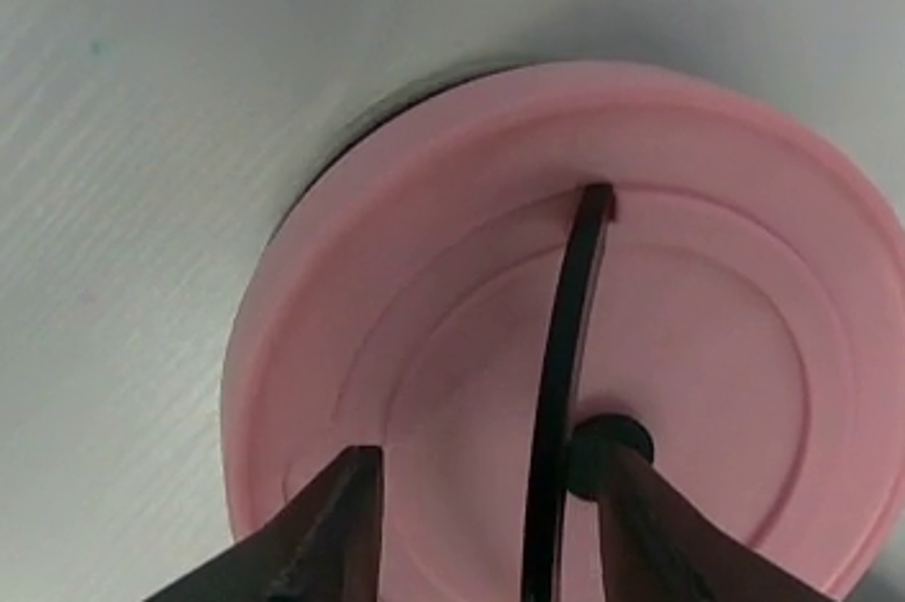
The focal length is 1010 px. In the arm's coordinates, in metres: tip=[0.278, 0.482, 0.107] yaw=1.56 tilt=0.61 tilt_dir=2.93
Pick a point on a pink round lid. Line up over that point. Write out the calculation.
Pink round lid: at (760, 329)
Where the gripper would land: (476, 432)
Error right in the image ≈ 0.047 m
Error up in the image ≈ 0.016 m
Image right, in the arm's axes = (cos(yaw), sin(yaw)) = (cos(1.56), sin(1.56)) = (0.011, 1.000)
Image up, in the arm's axes = (-sin(yaw), cos(yaw)) = (-1.000, 0.011)
Move = error right · image right + error up · image up = 0.047 · (0.011, 1.000) + 0.016 · (-1.000, 0.011) = (-0.015, 0.047) m
Target = tip + move = (0.278, 0.482) + (-0.015, 0.047) = (0.263, 0.529) m
Distance to move = √((-0.015)² + 0.047²) = 0.049 m
Lined up already (within 0.02 m)? 0.049 ≥ 0.02, so no
